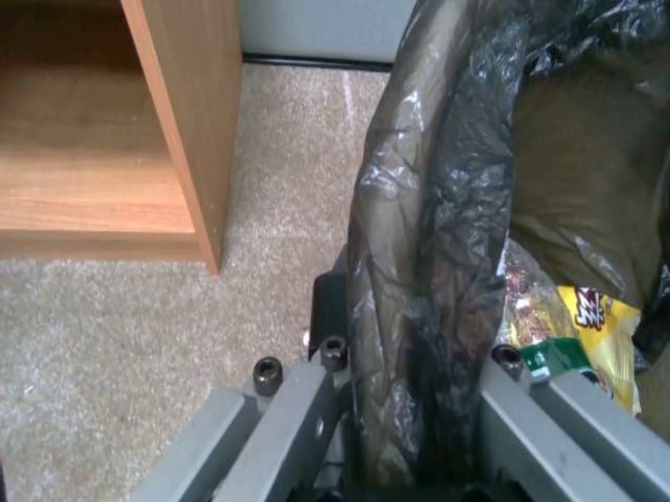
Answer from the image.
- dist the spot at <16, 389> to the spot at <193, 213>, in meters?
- approx. 0.253 m
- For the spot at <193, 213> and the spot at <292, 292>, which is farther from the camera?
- the spot at <292, 292>
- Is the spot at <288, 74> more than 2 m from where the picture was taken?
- no
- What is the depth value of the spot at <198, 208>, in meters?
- approx. 0.366 m
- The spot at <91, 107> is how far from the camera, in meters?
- approx. 0.461 m
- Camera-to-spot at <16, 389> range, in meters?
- approx. 0.380 m
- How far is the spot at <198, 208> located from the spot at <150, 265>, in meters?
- approx. 0.144 m
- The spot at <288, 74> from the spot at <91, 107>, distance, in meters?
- approx. 0.319 m
